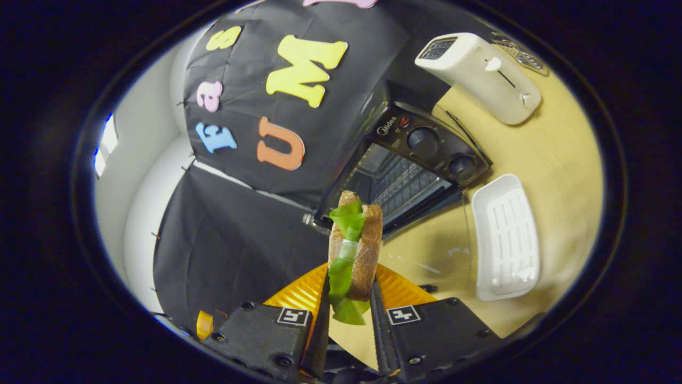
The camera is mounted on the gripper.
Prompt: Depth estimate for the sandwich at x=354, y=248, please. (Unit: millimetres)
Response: approx. 111 mm

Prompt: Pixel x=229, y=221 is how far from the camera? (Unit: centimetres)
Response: approx. 109.2 cm

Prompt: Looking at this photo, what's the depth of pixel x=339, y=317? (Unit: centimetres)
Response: approx. 9.4 cm

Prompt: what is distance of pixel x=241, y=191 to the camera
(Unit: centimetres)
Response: approx. 119.1 cm

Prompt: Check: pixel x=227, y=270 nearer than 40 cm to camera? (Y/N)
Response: N

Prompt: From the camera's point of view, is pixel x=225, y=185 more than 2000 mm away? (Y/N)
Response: N

